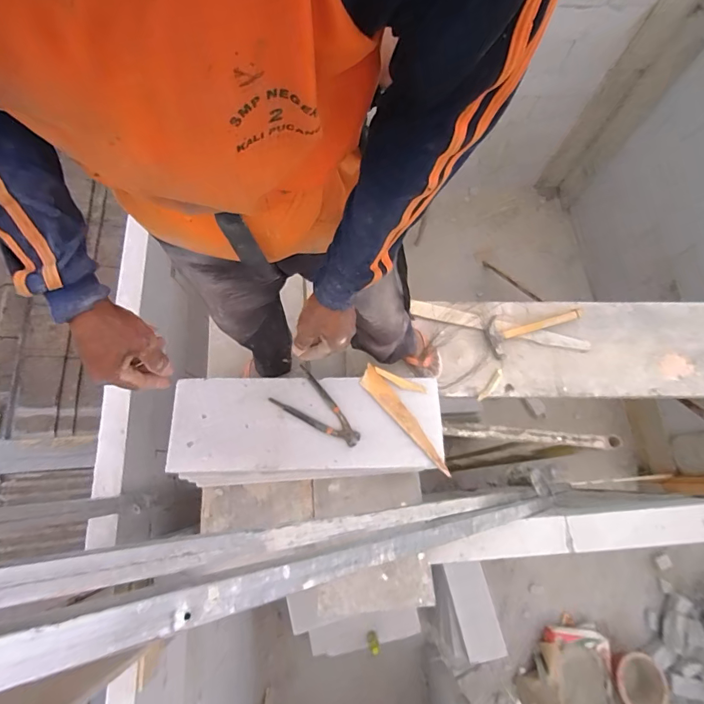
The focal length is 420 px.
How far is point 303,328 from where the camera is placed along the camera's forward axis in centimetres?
54.7

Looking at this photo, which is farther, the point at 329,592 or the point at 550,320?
the point at 550,320

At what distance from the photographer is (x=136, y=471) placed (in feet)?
3.939

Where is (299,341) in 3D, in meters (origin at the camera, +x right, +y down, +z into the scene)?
(-0.071, -0.016, 0.574)

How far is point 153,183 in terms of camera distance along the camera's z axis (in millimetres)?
316

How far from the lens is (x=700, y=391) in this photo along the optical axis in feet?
4.332

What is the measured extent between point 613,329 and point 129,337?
1435mm

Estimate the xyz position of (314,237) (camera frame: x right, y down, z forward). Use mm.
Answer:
(-51, -160, 571)

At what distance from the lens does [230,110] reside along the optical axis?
0.240 meters

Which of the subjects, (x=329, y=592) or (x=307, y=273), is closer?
(x=307, y=273)

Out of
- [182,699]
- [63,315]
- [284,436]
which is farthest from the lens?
[182,699]

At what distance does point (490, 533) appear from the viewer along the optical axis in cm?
136.5

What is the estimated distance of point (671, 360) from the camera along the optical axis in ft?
4.440

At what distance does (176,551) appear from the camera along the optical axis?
1.886 feet

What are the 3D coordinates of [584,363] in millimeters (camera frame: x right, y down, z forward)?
(722, 31, 1330)

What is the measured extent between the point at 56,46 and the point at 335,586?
4.165 ft

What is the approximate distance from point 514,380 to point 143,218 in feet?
3.659

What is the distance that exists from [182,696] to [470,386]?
4.889 feet

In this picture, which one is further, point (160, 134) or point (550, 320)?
point (550, 320)

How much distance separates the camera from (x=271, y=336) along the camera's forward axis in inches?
44.19

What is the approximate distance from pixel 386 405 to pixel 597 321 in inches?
34.03

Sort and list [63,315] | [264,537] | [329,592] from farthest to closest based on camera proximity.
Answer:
[329,592] > [264,537] > [63,315]
